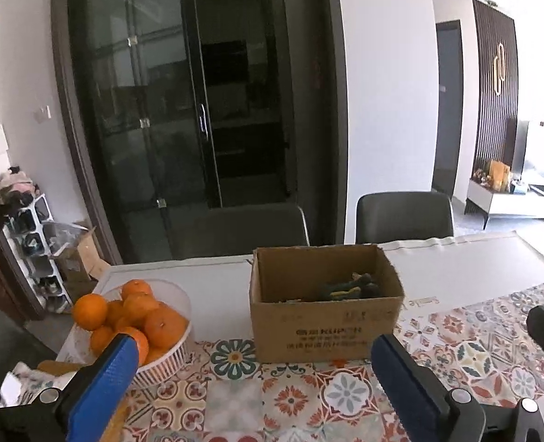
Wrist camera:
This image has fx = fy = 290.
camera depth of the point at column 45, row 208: 1.395 m.
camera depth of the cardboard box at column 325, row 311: 0.384 m.
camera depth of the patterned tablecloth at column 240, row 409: 0.373 m.
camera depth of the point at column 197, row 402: 0.383 m.
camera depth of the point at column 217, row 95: 1.524 m.
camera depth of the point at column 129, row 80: 1.307 m.
